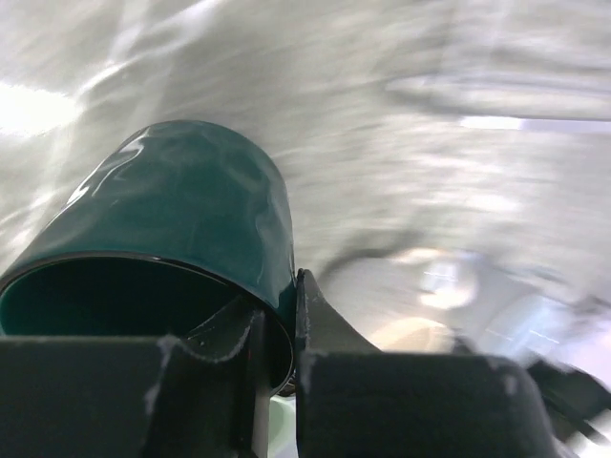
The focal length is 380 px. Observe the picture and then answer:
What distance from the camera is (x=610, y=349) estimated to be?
0.679 m

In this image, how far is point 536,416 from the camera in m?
0.031

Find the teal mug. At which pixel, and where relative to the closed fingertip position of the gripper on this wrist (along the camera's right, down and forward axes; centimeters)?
(181, 215), offset (-2.8, -2.2, -4.7)

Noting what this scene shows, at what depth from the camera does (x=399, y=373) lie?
0.032 m

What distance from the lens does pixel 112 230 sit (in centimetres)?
9.3

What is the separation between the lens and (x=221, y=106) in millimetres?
222

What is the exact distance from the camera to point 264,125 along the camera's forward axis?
0.787 ft

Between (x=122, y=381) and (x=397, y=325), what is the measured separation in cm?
25.1

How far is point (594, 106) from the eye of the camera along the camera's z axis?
369mm

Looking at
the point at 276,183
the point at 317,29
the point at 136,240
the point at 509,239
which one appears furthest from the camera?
the point at 509,239

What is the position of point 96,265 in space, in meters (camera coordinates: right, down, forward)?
(-0.081, 0.013, 0.144)

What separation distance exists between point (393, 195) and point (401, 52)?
0.112m

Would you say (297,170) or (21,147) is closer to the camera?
(21,147)

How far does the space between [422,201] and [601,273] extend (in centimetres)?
47.3

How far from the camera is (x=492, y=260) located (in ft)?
1.433

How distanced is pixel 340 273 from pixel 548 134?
0.830ft

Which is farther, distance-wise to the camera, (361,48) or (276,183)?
(361,48)

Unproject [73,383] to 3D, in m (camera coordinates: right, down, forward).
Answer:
(-0.019, 0.013, 0.031)
